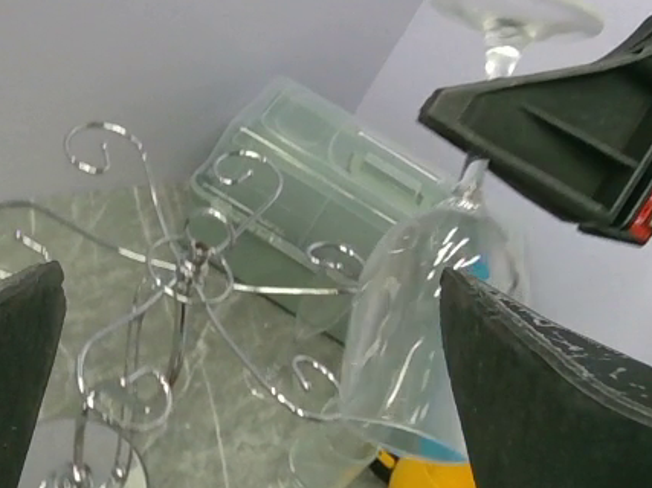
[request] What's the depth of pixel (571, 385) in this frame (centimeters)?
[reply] 8.7 cm.
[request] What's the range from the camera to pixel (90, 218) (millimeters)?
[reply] 839 mm.
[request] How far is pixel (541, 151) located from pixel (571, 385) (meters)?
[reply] 0.196 m.
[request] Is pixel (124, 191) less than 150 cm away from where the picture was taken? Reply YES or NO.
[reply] YES.
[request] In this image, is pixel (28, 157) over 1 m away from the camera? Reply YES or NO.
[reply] NO.
